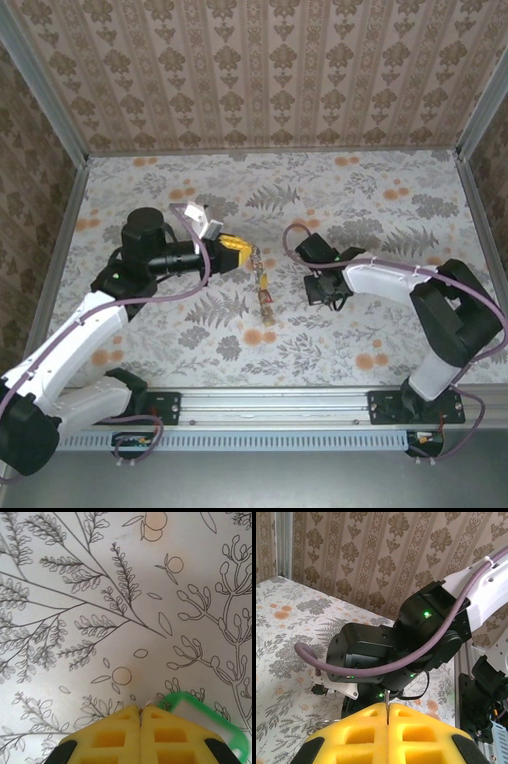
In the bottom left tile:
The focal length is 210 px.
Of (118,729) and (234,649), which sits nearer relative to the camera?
(118,729)

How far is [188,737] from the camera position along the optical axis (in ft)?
0.21

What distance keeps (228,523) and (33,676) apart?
0.11m

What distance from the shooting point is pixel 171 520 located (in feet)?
0.28

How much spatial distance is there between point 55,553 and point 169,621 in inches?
2.25

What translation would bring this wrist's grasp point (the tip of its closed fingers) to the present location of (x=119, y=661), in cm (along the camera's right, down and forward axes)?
(-0.9, -2.5, 0.2)

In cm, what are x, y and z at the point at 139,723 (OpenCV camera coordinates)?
(0.5, 3.1, 7.5)

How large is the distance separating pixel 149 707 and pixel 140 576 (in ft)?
0.18

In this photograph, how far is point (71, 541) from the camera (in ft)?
0.29

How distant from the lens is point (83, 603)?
0.299ft

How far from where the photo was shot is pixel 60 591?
9.1 centimetres

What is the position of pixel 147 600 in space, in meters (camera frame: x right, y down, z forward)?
(0.010, -0.017, 0.090)

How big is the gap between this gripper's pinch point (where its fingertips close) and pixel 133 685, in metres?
0.01

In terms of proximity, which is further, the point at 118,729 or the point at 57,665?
the point at 57,665

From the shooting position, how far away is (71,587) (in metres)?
0.09

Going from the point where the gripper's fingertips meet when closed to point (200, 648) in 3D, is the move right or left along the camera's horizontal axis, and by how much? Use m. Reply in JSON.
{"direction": "right", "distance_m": 0.028}

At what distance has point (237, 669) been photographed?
0.306ft

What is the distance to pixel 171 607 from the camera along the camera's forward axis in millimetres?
90

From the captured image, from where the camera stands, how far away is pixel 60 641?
0.09m

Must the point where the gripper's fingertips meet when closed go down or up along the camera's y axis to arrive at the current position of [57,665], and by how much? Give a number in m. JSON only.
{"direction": "up", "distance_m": 0.023}

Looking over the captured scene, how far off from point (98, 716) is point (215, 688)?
0.06 metres

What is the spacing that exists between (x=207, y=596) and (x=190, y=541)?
0.03 m

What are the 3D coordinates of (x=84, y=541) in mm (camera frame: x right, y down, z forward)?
(-17, -41, 87)

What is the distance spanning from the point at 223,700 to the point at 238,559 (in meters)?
0.07
